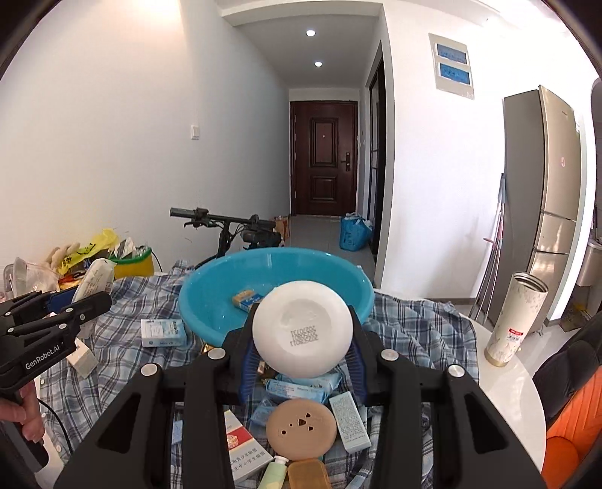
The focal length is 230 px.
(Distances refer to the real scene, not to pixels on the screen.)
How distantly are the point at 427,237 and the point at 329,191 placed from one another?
9.304 feet

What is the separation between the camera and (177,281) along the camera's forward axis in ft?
1.800

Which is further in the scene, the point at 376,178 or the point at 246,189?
the point at 376,178

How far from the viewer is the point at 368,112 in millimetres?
2726

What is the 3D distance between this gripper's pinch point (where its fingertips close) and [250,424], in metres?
0.222

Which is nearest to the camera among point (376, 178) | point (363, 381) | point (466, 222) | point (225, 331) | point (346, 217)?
point (363, 381)

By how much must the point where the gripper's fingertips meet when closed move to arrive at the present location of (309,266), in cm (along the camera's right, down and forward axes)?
(2.1, -0.2, 40.7)

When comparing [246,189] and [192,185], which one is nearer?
[192,185]

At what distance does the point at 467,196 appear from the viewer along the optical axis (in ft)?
4.304

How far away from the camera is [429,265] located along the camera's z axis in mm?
1567

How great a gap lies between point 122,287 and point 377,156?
2.600 m

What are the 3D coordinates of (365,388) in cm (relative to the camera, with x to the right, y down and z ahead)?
(2.2, 4.6, 6.6)

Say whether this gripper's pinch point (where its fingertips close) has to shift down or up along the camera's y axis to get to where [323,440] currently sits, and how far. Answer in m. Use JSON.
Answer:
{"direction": "down", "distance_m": 0.175}

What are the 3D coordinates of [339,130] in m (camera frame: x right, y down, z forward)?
(0.708, -2.137, 3.669)

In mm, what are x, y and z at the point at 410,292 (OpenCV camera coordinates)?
(880, 331, 1682)

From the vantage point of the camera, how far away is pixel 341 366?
0.294 metres

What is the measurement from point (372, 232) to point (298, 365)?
2769mm

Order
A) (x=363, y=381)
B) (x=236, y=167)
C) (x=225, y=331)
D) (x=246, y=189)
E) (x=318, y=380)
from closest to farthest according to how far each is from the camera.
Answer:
(x=363, y=381), (x=318, y=380), (x=225, y=331), (x=236, y=167), (x=246, y=189)

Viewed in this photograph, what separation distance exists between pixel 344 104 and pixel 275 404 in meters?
4.337

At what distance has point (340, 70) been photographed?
2.563m

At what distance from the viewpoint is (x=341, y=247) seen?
285.2 cm

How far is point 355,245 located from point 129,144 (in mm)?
2496

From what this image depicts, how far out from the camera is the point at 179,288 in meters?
0.509

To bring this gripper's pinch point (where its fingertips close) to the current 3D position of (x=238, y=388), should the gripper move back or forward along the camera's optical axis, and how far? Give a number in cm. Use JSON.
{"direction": "back", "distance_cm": 6.5}

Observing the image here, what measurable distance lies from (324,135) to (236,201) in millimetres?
2577

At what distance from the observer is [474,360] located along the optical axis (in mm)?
299

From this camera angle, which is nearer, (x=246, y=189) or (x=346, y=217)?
(x=246, y=189)
